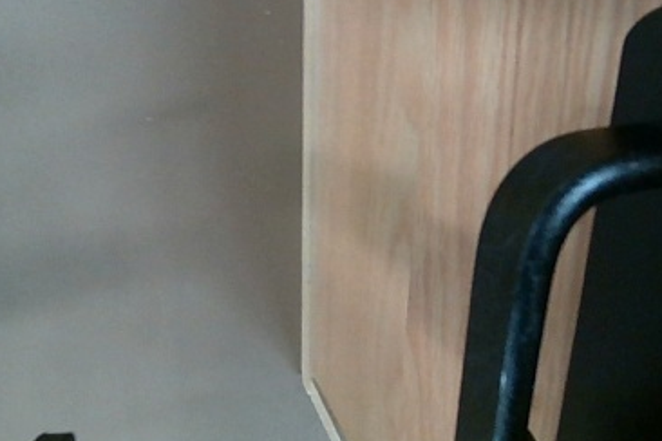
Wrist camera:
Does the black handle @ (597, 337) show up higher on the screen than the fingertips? yes
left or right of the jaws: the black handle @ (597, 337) right
